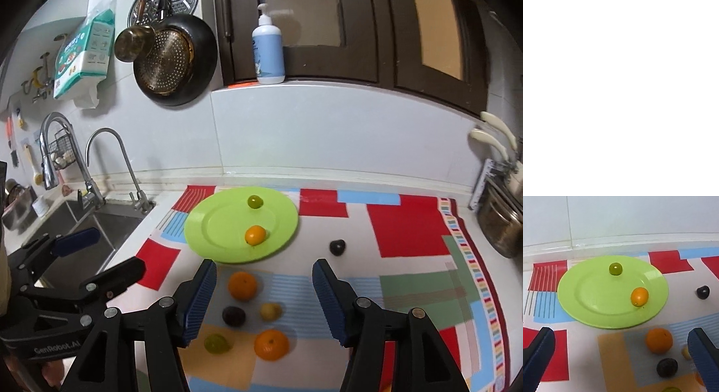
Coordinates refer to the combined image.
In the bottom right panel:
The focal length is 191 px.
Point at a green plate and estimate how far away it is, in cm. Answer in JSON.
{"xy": [589, 313], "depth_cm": 32.9}
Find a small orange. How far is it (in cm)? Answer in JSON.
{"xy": [639, 296], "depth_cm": 34.1}
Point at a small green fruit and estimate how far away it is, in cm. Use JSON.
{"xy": [615, 268], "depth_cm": 42.2}
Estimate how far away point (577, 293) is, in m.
0.376
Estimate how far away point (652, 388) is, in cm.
23.2
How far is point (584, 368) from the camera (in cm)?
25.5
